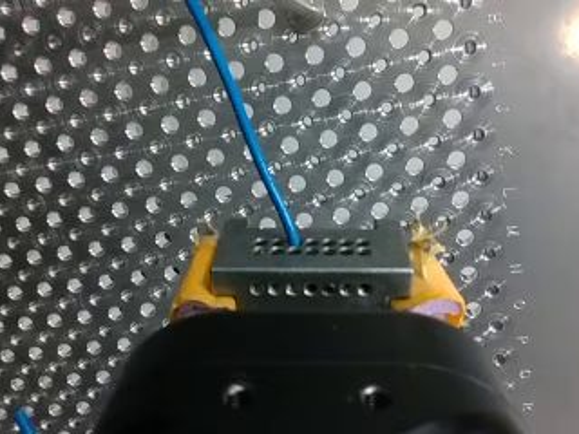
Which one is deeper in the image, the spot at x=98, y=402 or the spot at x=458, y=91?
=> spot at x=98, y=402
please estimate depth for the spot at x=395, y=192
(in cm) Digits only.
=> 30.4
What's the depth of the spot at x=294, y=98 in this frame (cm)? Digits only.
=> 30.1
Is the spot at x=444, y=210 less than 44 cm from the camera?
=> yes
